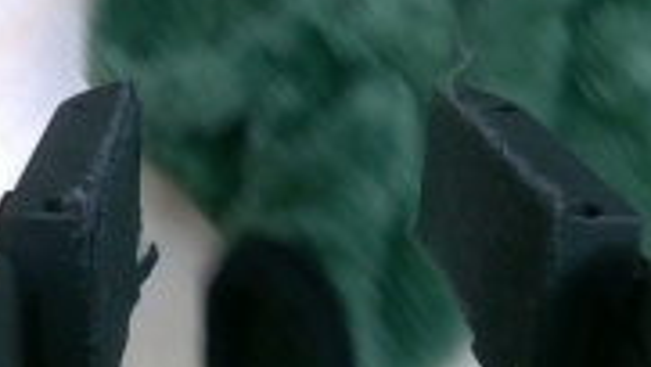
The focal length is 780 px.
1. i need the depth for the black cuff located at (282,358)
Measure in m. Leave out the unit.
0.134
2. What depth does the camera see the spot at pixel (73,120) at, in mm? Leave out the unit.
90
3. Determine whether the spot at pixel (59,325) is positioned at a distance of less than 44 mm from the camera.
no
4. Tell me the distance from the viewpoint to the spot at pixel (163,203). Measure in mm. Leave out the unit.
184
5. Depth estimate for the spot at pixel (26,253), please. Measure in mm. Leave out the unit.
71
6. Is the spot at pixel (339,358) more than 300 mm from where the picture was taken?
no
